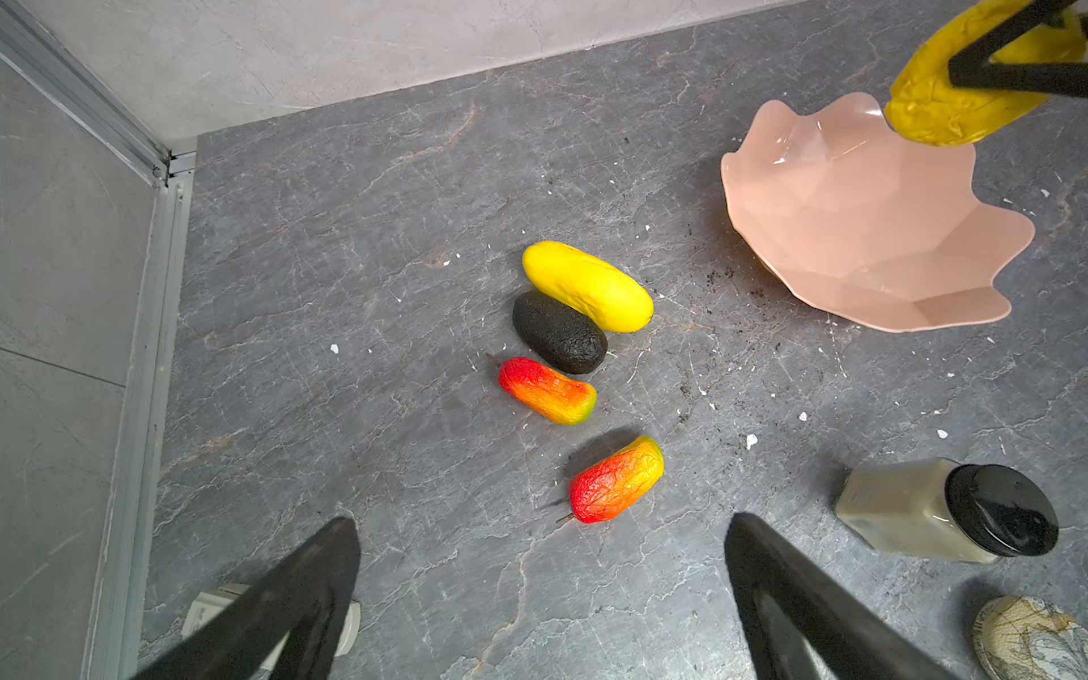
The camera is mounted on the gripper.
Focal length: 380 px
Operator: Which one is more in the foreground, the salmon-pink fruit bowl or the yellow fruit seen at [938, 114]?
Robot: The yellow fruit.
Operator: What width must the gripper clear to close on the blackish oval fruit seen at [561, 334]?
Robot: 4.7 cm.
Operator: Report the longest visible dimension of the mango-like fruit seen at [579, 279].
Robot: 12.5 cm.
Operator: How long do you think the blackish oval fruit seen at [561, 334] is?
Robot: 8.8 cm.
